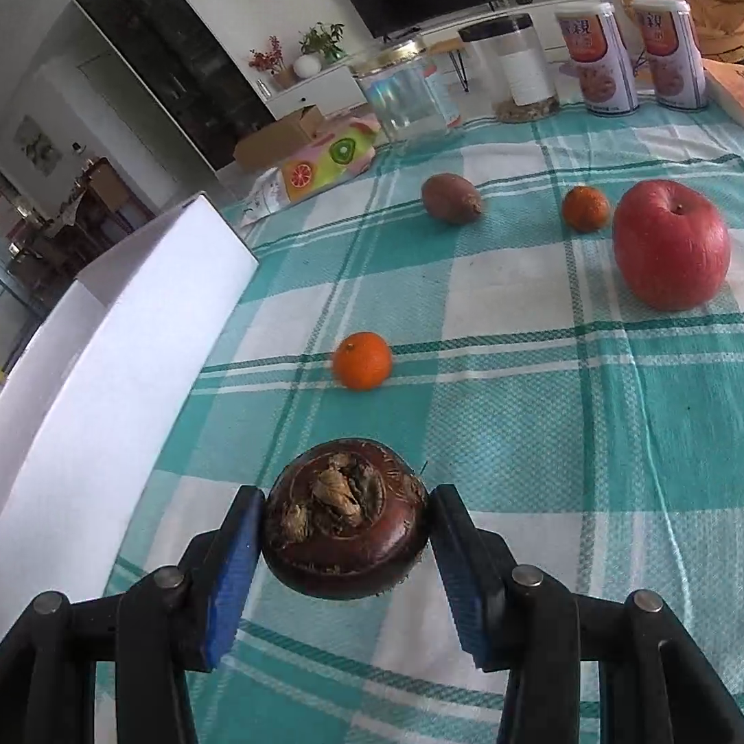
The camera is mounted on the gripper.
Quick check: width of the small orange at pixel (362, 362)?
3.4 centimeters.
Nearer to camera: the brown oval fruit at pixel (451, 198), or the red apple at pixel (670, 243)?
The red apple.
Tell me which of the dark brown round fruit at pixel (346, 518) and the counter at pixel (647, 436) is more distant from the lens.
The counter.
